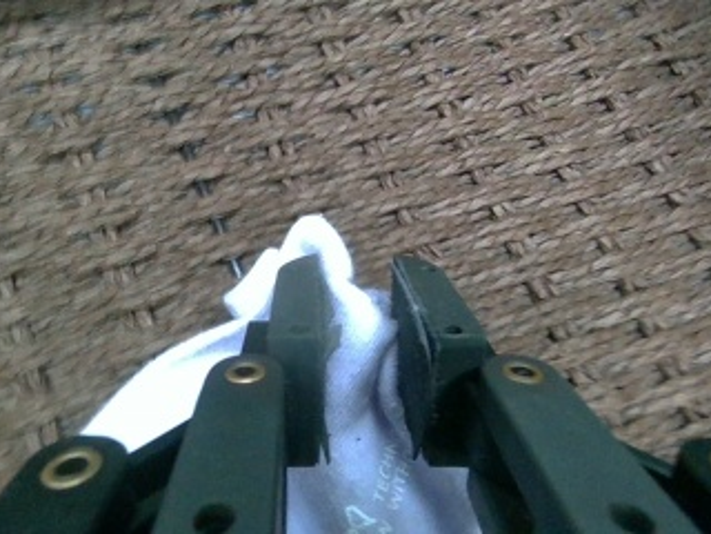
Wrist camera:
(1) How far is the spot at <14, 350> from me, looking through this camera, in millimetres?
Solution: About 103 mm.
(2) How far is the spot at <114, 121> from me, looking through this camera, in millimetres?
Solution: About 122 mm.
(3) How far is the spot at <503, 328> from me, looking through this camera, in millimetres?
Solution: About 130 mm.
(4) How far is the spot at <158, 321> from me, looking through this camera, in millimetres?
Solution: About 113 mm.
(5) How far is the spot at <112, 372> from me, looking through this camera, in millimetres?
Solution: About 108 mm.
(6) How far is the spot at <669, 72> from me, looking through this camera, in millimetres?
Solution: About 166 mm.
